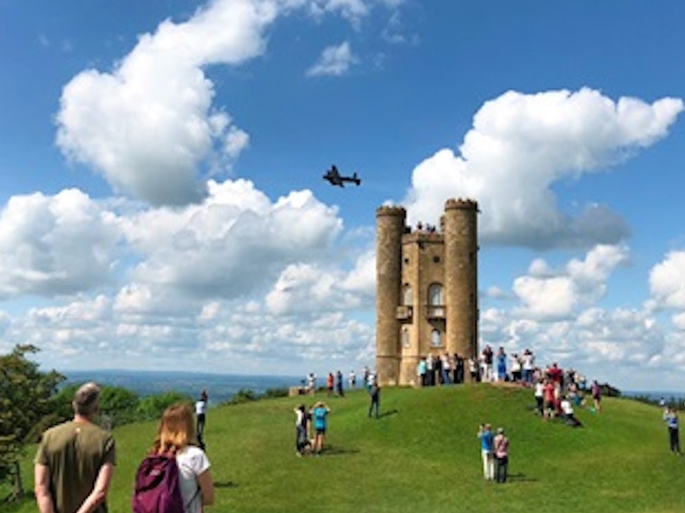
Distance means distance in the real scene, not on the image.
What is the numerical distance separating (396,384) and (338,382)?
5702mm

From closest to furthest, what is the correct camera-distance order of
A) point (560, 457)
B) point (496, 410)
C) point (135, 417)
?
point (560, 457)
point (496, 410)
point (135, 417)

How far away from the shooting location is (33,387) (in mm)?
27875

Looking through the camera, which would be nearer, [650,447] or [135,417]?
[650,447]

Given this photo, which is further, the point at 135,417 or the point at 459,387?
the point at 135,417

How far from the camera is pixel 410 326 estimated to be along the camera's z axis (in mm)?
54792

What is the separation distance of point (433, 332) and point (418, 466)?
26383mm

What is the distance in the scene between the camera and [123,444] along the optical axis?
35.2m

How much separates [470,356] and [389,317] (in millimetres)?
6072

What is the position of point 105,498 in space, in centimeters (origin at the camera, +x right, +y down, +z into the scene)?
(-214, 219, 751)

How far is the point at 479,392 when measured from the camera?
38.3m

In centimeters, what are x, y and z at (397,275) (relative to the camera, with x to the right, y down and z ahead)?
(368, 126, 5547)

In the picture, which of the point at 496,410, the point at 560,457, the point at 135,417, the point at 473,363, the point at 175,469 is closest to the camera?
the point at 175,469

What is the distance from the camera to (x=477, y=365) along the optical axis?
49.1 metres

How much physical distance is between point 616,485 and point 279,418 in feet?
61.7

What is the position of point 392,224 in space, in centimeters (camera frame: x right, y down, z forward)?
(338, -213, 5578)

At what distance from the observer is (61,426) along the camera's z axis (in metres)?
7.45

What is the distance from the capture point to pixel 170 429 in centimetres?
741

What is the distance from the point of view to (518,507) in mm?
21534

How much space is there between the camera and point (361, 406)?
41156 mm

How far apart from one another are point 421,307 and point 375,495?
101 feet

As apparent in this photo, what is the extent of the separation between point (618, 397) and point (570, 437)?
19368 mm

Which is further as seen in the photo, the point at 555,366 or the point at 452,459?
the point at 555,366
